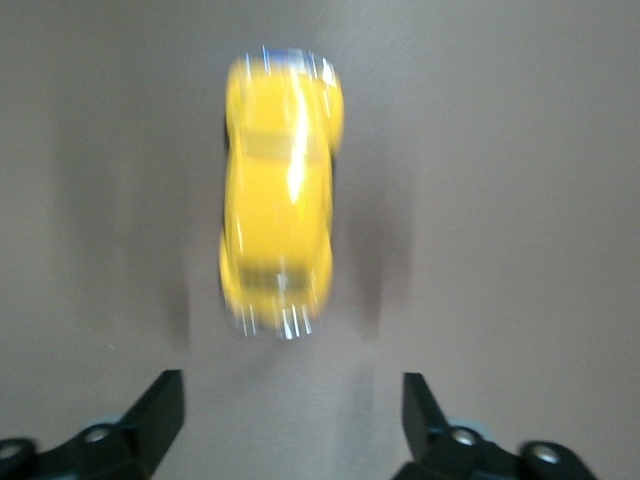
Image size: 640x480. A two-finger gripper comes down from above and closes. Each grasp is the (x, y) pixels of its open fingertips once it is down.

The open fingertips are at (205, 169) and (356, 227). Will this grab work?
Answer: Yes

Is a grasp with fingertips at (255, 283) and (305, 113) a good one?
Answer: No

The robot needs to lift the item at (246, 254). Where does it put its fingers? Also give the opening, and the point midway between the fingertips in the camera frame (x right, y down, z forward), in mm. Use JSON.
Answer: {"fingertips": [[206, 196], [351, 203]], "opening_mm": 62, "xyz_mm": [-18, -18, 165]}

